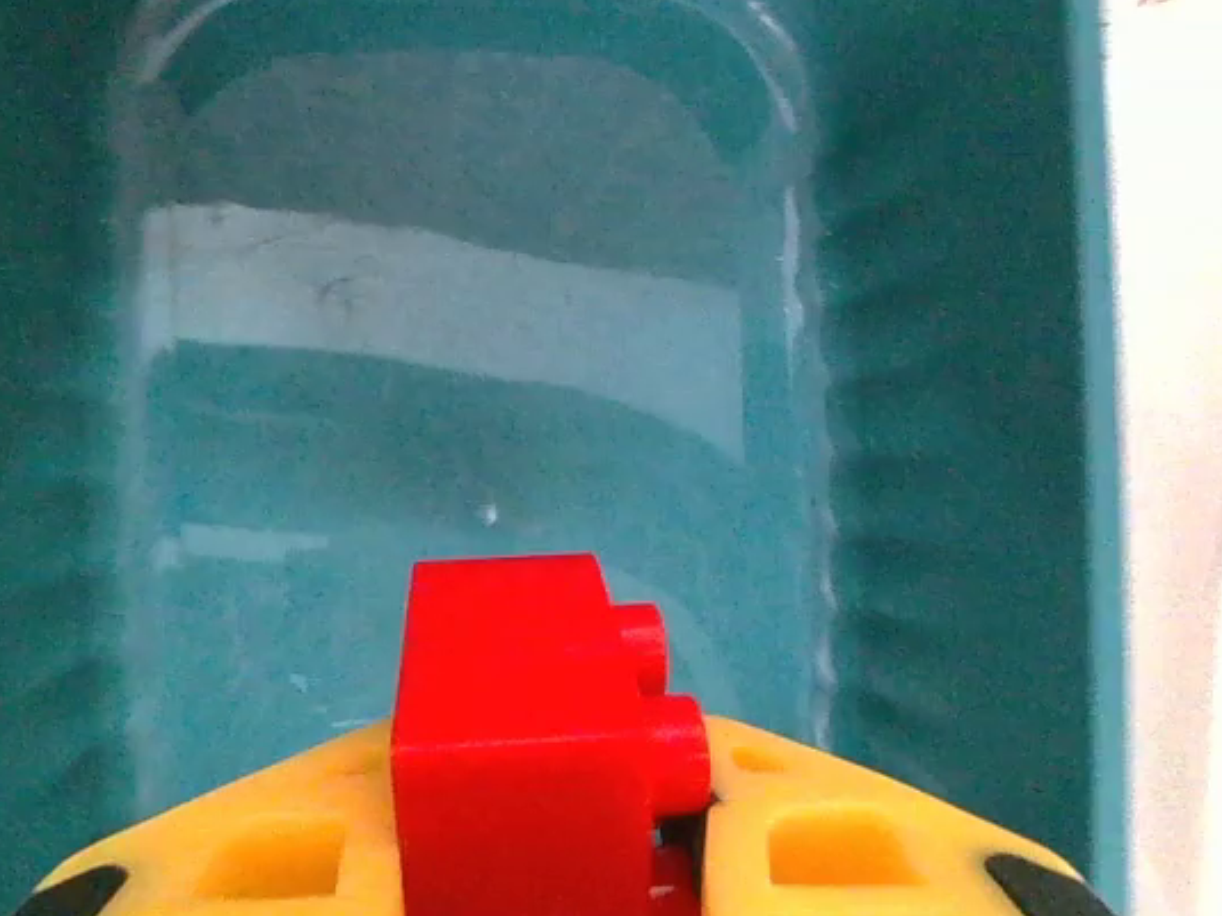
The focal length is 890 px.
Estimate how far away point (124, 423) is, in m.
0.158
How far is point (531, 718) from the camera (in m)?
0.069
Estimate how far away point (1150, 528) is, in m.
0.192
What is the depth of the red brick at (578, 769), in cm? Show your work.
Actual size ≈ 2.5 cm
Edges: (391, 769), (709, 769)
Size in pixels = 709 − 391 = 318 px
Distance = focal length × actual size ÷ size in pixels = 890 × 2.5 ÷ 318 = 7.0 cm
